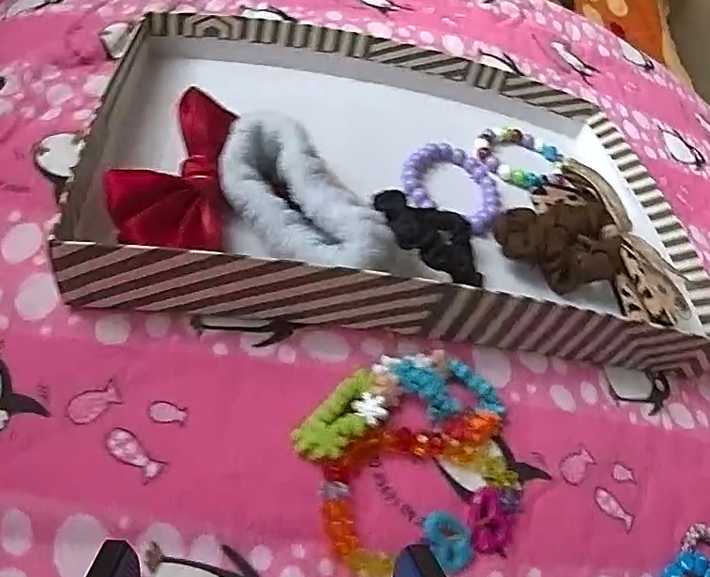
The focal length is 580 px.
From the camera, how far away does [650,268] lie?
0.282m

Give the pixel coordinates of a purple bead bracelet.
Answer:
(449, 178)

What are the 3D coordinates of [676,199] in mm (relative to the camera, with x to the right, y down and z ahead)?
(272, -89, 435)

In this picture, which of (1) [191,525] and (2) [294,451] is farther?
(2) [294,451]

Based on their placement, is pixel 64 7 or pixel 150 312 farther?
pixel 64 7

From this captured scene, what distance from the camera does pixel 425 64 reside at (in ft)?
1.254

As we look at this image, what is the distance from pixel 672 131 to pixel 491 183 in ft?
1.007

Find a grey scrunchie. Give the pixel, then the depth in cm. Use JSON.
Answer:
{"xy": [299, 202], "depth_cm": 22.1}

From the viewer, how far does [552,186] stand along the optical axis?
34.1 centimetres

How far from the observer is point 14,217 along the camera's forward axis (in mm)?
233

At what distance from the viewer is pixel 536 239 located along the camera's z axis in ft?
0.918

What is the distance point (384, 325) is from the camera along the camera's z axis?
234mm

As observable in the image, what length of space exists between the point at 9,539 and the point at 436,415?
157 millimetres

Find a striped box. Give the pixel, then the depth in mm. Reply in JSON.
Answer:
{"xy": [365, 296], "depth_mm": 218}

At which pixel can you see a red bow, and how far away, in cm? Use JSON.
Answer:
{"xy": [177, 183], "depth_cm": 23.8}

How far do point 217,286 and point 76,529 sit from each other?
9.9cm

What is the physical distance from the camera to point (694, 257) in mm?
305

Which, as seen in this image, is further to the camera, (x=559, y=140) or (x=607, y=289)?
(x=559, y=140)

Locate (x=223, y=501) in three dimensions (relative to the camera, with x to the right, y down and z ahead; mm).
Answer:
(-42, 69, 175)

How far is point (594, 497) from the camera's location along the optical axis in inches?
8.55

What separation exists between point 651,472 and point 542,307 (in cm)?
9.6
